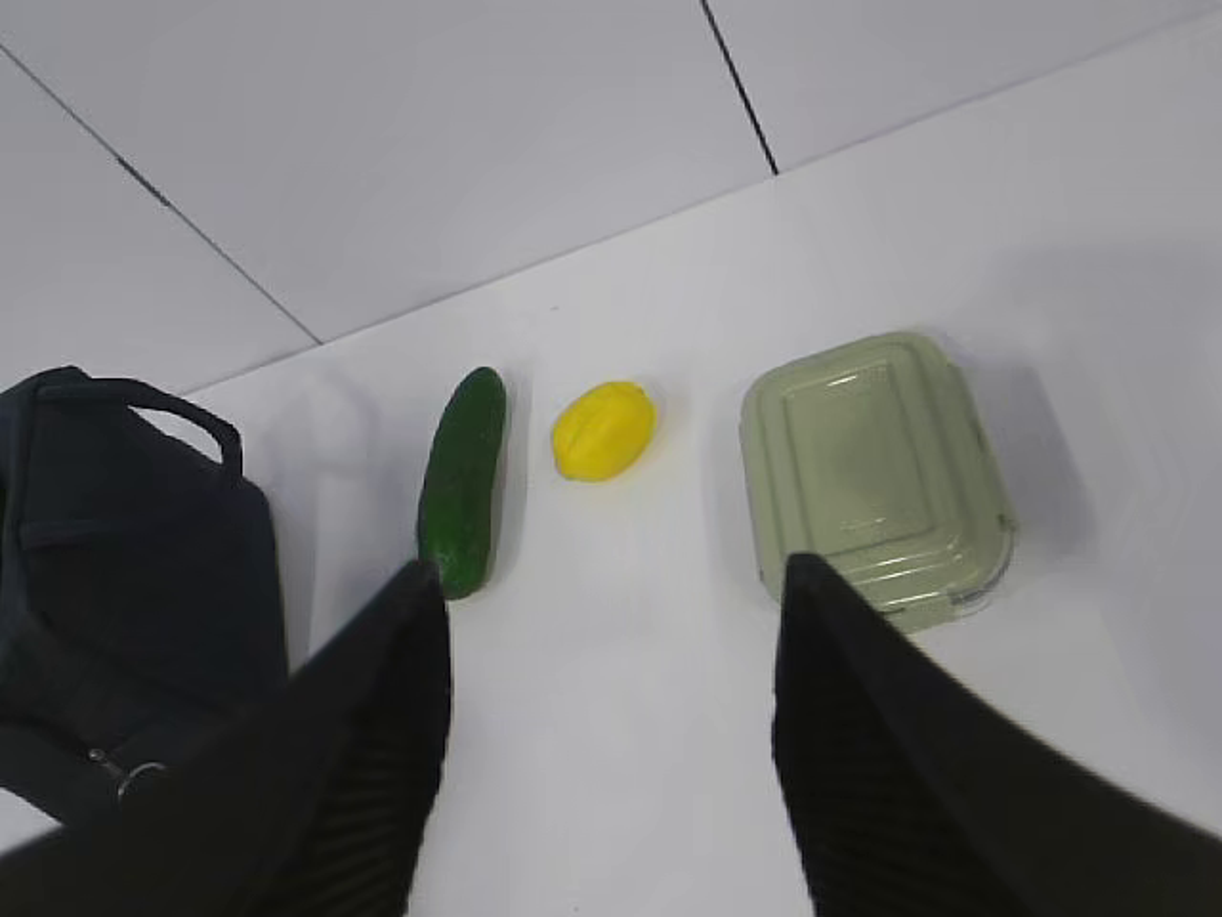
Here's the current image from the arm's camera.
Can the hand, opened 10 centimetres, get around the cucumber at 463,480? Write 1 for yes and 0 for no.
1
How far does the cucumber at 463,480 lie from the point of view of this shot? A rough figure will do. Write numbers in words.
Fifty-five centimetres
